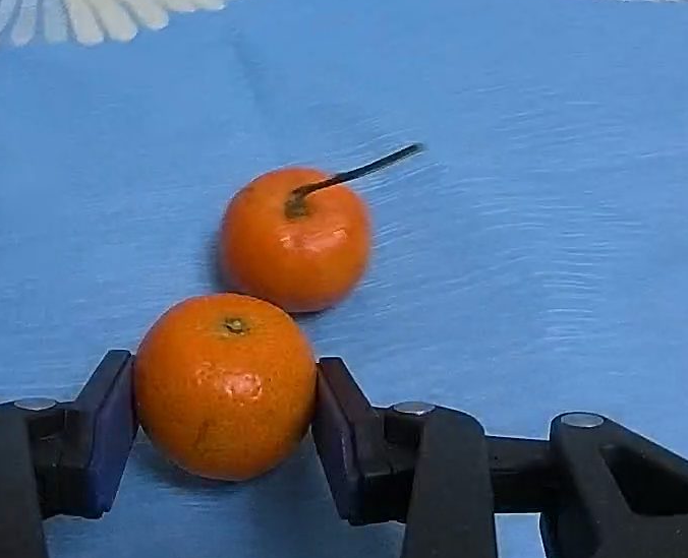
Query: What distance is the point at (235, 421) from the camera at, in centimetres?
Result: 12.2 centimetres
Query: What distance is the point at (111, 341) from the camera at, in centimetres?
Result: 18.1 centimetres
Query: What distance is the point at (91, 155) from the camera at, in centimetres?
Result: 22.8 centimetres
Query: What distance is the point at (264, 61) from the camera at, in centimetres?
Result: 27.1 centimetres
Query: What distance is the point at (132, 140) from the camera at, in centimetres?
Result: 23.5 centimetres
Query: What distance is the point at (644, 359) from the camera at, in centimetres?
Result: 18.8 centimetres
